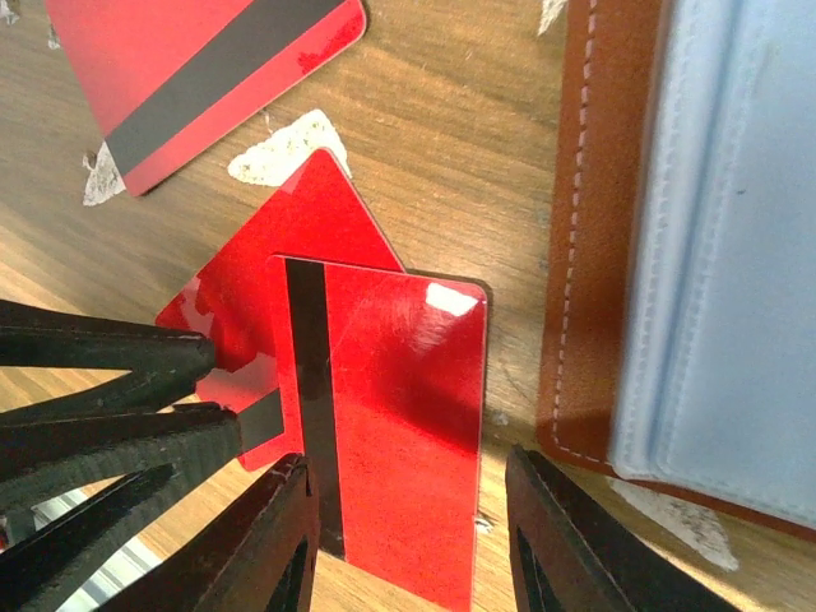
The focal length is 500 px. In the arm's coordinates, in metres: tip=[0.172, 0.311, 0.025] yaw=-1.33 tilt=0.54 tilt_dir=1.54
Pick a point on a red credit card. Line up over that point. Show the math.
Red credit card: pixel (171, 70)
Going straight down, the gripper lands at: (446, 441)
Error right in the picture ≈ -0.069 m
Error up in the picture ≈ 0.078 m
Picture right, in the arm's axes = (cos(yaw), sin(yaw)) = (cos(-1.33), sin(-1.33)) = (0.238, -0.971)
Picture up, in the arm's axes = (-sin(yaw), cos(yaw)) = (0.971, 0.238)
Move = error right × picture right + error up × picture up = -0.069 × (0.238, -0.971) + 0.078 × (0.971, 0.238) = (0.059, 0.086) m
Target = tip + move = (0.172, 0.311) + (0.059, 0.086) = (0.231, 0.397) m
Length of the move = √(0.059² + 0.086²) = 0.104 m
Lined up before moving (within 0.02 m)? 0.104 ≥ 0.02, so no
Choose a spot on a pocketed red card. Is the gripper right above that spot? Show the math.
Pocketed red card: pixel (380, 349)
Going straight down, the gripper lands at: (446, 441)
Error right in the picture ≈ -0.015 m
Error up in the picture ≈ 0.018 m
Picture right, in the arm's axes = (cos(yaw), sin(yaw)) = (cos(-1.33), sin(-1.33)) = (0.238, -0.971)
Picture up, in the arm's axes = (-sin(yaw), cos(yaw)) = (0.971, 0.238)
Move = error right × picture right + error up × picture up = -0.015 × (0.238, -0.971) + 0.018 × (0.971, 0.238) = (0.014, 0.019) m
Target = tip + move = (0.172, 0.311) + (0.014, 0.019) = (0.186, 0.330) m
Length of the move = √(0.014² + 0.019²) = 0.024 m
Lined up (within 0.02 m)? 0.024 ≥ 0.02, so no
